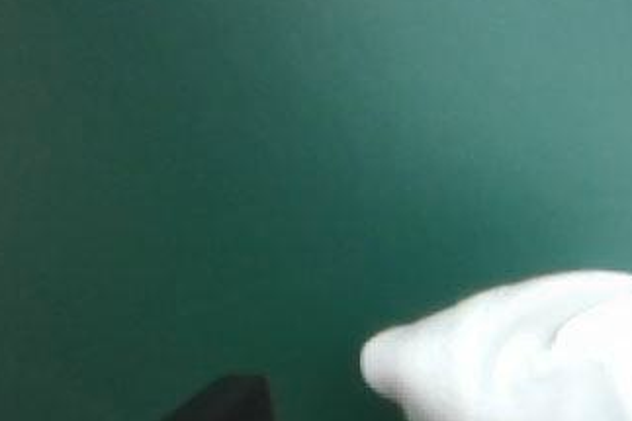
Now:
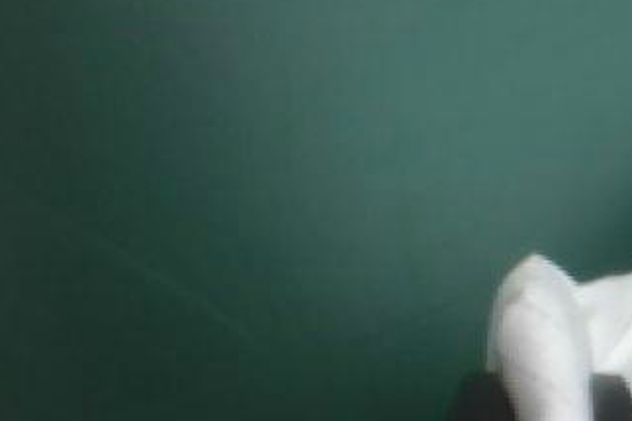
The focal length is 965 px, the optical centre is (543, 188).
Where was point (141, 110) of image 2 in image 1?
[139, 171]
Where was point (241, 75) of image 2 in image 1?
[305, 98]
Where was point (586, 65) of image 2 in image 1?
out of view
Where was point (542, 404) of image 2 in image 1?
moved
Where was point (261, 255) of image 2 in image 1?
[359, 417]
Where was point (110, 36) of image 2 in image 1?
[74, 40]
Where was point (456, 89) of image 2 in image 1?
out of view
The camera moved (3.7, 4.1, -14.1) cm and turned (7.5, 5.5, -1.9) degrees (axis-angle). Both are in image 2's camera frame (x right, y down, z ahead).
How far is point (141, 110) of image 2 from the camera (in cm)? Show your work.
Match in image 1: (139, 171)
Lens distortion: small
Without the rotation = (139, 171) rotated by (-7.5, -5.5, 1.9) degrees = (21, 284)
Parallax in y = 284 - 110 = 174 px
Pixels from centre = 284 - 188 = 96 px
Depth = (focal length · move down - pixels from centre · move ahead) / parallax = (965 · 4.1 - 96 · (-14.1)) / 174 = (3956.5 - (-1353.6)) / 174 = 5310.1 / 174 = 30.5 cm
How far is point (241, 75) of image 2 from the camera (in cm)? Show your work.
Match in image 1: (305, 98)
Lens distortion: small
Without the rotation = (305, 98) rotated by (-7.5, -5.5, 1.9) degrees = (206, 214)
Parallax in y = 214 - 75 = 139 px
Pixels from centre = 214 - 188 = 26 px
Depth = (focal length · move down - pixels from centre · move ahead) / parallax = (965 · 4.1 - 26 · (-14.1)) / 139 = (3956.5 - (-366.6)) / 139 = 4323.1 / 139 = 31.1 cm
